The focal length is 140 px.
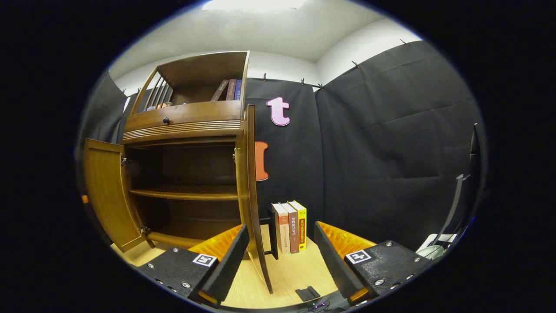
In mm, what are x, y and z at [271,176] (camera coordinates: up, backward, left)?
(-145, -1044, 56)

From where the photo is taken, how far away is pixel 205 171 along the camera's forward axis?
2.512 ft

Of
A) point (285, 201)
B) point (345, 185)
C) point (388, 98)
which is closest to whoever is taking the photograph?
point (388, 98)

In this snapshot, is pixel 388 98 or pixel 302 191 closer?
pixel 388 98

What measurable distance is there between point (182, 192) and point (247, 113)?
533mm

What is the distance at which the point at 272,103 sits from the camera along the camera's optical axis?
108.7 cm

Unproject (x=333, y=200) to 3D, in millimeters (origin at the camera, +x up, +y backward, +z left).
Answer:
(-373, -1029, -446)

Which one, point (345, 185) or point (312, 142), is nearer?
point (345, 185)

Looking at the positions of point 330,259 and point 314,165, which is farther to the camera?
point 314,165

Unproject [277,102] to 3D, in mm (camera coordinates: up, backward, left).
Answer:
(557, -1100, 14)

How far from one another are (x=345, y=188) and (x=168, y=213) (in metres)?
1.302

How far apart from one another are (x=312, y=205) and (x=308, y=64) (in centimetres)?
246.6

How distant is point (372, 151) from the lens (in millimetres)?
745

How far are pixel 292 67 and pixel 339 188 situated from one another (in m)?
2.072

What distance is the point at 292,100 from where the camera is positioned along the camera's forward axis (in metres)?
1.145

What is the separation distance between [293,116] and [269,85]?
16.49 inches

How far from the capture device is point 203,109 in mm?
438

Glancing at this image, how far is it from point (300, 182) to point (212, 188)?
27.04 inches

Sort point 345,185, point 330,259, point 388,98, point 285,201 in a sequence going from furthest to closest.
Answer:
point 285,201 > point 345,185 > point 388,98 > point 330,259

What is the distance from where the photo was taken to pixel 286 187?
3.487 feet

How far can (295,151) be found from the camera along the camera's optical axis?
1101 mm

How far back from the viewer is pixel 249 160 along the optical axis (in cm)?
18.9

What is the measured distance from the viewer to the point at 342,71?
1333 mm
